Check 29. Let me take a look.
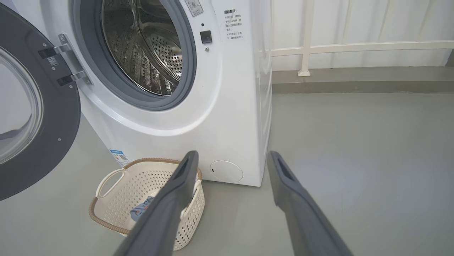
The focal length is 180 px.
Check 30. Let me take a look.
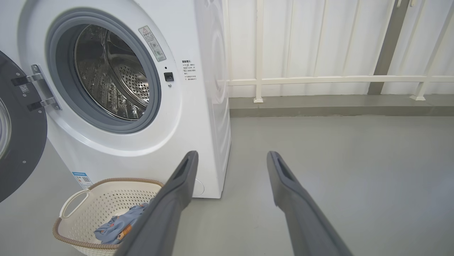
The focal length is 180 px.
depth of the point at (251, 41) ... 113 centimeters
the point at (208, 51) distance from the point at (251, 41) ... 80 centimeters
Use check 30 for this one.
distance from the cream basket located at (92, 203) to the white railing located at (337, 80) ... 143 centimeters
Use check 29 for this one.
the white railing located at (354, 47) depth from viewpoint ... 94 centimeters
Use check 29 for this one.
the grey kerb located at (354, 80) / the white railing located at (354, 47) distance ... 18 centimeters
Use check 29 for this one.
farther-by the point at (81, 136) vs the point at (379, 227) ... 64 centimeters
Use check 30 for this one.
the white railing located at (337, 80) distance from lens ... 115 centimeters
